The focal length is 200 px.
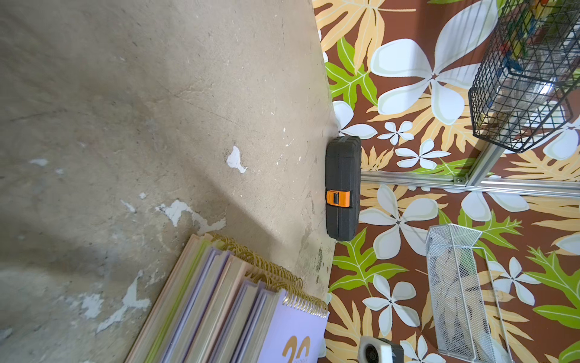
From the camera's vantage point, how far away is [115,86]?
0.11m

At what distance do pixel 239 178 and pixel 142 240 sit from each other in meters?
0.10

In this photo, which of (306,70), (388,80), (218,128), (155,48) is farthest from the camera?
(388,80)

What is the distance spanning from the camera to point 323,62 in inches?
16.84

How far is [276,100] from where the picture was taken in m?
0.27

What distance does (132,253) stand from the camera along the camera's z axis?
12.5cm

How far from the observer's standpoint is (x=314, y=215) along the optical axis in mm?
443

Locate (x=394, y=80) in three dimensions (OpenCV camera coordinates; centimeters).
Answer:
(24.3, -21.9, 47.0)

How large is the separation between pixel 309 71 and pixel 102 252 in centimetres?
36.1

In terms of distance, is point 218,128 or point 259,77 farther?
point 259,77

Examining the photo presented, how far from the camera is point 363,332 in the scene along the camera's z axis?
57.2cm

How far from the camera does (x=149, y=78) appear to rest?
12.6 centimetres

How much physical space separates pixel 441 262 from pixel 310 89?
0.58 m

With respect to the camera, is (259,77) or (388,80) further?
(388,80)

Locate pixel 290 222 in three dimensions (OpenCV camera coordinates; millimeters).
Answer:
(2, 63, 332)

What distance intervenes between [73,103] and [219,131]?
95 mm

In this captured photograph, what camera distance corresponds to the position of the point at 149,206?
0.13 metres

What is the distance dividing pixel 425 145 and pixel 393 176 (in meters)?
0.17

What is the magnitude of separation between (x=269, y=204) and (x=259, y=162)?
0.189ft

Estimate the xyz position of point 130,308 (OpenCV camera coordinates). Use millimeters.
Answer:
(-99, 74, 126)

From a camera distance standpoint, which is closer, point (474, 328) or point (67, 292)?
point (67, 292)

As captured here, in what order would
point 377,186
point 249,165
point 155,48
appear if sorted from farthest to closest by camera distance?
1. point 377,186
2. point 249,165
3. point 155,48

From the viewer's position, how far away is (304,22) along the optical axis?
0.33m
